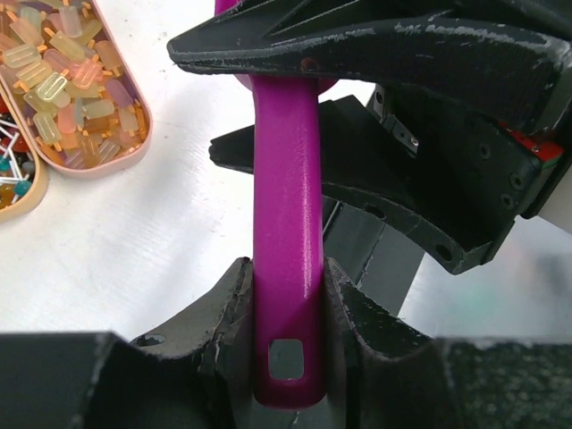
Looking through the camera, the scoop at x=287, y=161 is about 13.3 cm away.
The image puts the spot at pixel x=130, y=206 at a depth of 38.8 cm.
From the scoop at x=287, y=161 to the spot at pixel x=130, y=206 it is 29.9 cm.
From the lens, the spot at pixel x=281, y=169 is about 13.2 cm away.
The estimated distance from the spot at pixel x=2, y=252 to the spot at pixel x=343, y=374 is 37.8 cm.
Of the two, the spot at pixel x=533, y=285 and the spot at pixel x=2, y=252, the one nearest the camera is the spot at pixel x=2, y=252.
